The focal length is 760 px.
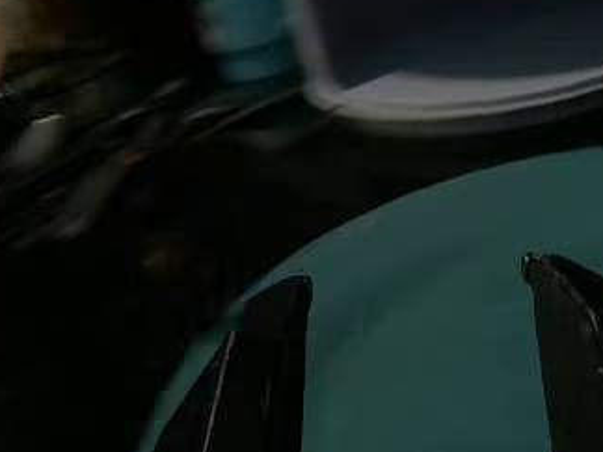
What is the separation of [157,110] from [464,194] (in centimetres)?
33.2

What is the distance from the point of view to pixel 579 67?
0.365 m

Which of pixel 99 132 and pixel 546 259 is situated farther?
pixel 99 132

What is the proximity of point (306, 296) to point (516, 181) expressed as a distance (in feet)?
0.619

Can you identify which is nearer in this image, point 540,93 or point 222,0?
point 540,93

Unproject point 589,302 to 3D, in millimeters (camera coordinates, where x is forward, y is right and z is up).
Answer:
(88, 34, -9)

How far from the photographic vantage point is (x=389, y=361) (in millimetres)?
223

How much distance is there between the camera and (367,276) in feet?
0.841

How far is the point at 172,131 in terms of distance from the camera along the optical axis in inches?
19.88

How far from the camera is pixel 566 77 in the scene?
36.4cm

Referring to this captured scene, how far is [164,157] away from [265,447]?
40.7 centimetres

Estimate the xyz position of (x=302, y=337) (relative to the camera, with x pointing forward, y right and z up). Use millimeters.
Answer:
(97, 0, -14)

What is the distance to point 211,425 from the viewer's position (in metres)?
0.078

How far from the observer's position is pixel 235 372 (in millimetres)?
84

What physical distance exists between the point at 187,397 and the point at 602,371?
0.145 ft

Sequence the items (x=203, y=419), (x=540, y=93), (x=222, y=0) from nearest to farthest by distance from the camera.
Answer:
(x=203, y=419) < (x=540, y=93) < (x=222, y=0)

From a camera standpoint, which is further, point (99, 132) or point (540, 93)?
point (99, 132)

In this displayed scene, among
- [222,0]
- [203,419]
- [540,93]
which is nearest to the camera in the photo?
[203,419]

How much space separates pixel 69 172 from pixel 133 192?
7.7 centimetres

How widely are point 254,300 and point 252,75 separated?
1.504ft

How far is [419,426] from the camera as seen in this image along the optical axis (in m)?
0.194

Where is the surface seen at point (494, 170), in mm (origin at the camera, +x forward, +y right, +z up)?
(281, 73, 22)

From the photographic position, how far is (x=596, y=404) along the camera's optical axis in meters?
0.080
